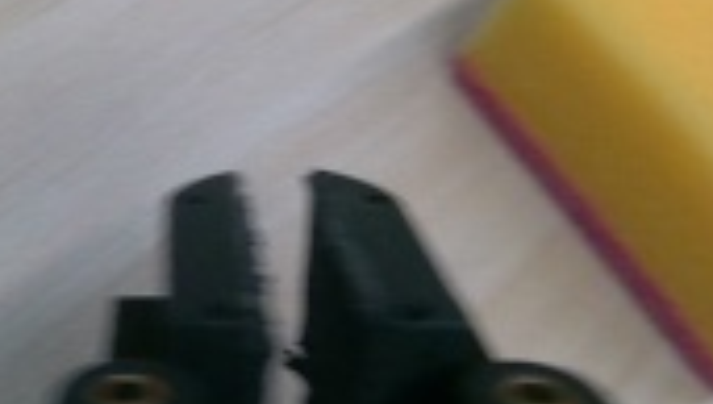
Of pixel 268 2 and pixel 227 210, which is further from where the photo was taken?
pixel 268 2

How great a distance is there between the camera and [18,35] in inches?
5.66

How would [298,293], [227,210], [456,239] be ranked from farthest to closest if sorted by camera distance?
[456,239] > [298,293] > [227,210]

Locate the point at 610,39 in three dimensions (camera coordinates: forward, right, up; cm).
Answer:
(14.1, 3.6, 2.4)

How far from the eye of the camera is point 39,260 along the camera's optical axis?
0.130 metres

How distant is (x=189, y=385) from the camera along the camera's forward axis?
0.229 ft

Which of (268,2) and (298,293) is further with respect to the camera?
(268,2)

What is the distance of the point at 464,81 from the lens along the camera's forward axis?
0.537 feet

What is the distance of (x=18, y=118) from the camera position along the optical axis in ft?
0.452

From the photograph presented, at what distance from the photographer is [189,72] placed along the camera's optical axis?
150 mm

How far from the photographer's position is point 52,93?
0.141 meters

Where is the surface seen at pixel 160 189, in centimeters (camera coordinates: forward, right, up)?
(14.0, -3.1, 0.2)

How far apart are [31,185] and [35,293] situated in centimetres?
1.8

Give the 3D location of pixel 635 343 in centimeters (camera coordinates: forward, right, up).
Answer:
(15.4, 4.3, -2.2)

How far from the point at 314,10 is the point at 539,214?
53 millimetres

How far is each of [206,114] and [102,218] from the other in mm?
26

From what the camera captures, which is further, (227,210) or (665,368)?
(665,368)

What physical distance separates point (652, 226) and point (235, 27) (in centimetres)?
7.4

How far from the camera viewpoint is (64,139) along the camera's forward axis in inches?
5.46

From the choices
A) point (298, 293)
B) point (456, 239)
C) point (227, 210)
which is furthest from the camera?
point (456, 239)

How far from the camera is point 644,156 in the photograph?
143 millimetres

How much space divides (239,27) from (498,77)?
0.045 meters

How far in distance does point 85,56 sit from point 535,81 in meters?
0.073
